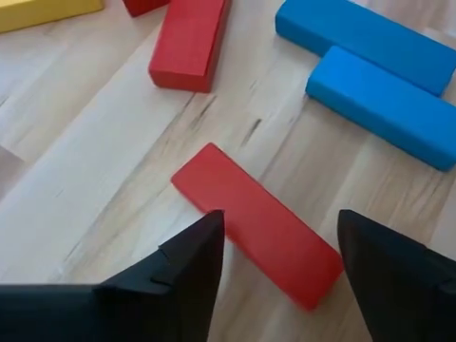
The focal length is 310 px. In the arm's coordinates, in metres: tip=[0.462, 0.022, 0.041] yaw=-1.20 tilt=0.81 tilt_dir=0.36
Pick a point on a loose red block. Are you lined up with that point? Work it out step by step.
Loose red block: at (254, 222)
Going straight down, the gripper lands at: (276, 238)
Error right in the image: about -0.010 m
Error up in the image: about 0.006 m
Image right, in the arm's axes = (cos(yaw), sin(yaw)) = (cos(-1.20), sin(-1.20)) = (0.362, -0.932)
Image up, in the arm's axes = (-sin(yaw), cos(yaw)) = (0.932, 0.362)
Move = error right * image right + error up * image up = -0.010 * (0.362, -0.932) + 0.006 * (0.932, 0.362) = (0.002, 0.011) m
Target = tip + move = (0.462, 0.022) + (0.002, 0.011) = (0.464, 0.033) m
Length of the move = sqrt(0.002^2 + 0.011^2) = 0.011 m
Lined up (within 0.02 m)? 0.011 < 0.02, so yes
